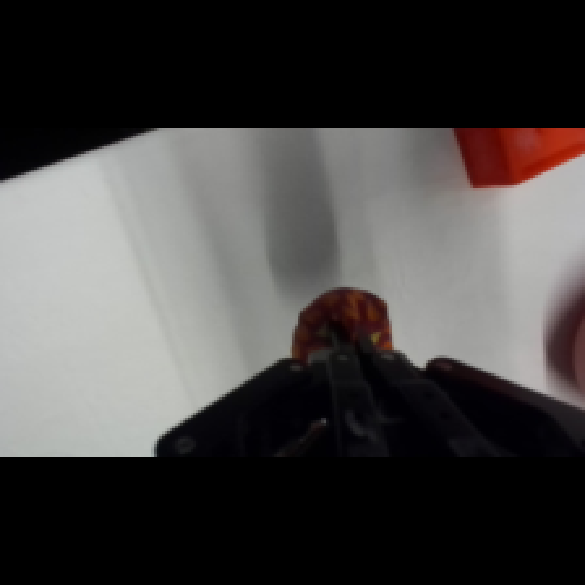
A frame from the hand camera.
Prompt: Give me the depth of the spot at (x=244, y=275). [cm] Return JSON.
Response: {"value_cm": 27.9}

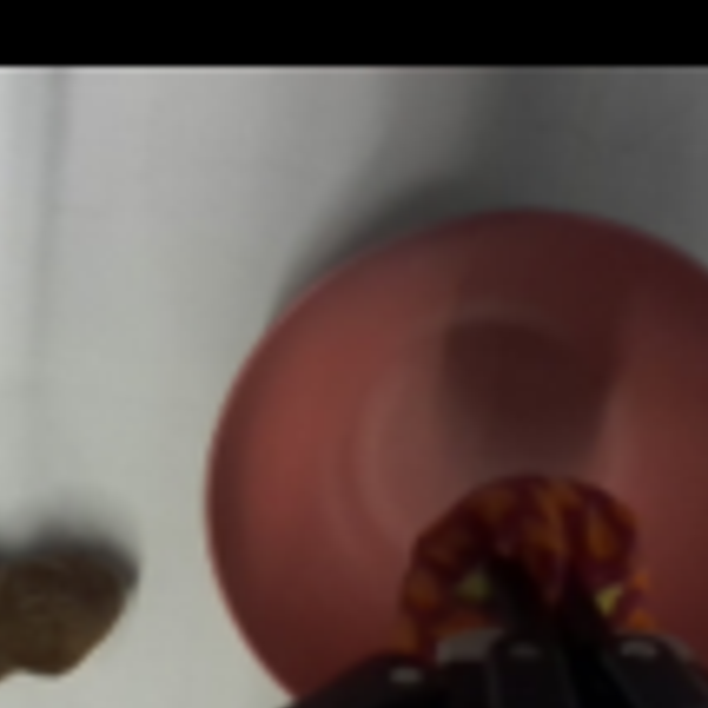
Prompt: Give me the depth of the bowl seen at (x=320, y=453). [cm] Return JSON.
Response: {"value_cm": 27.1}

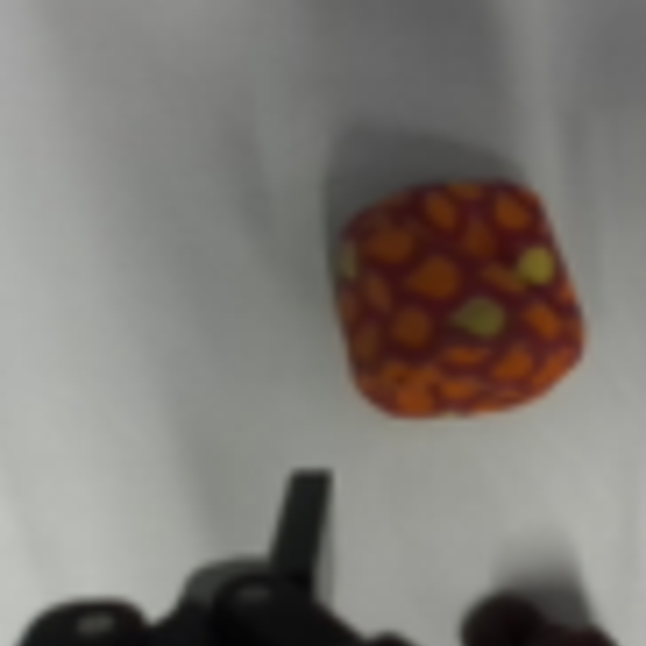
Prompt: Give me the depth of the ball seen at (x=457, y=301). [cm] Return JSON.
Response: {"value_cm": 21.0}

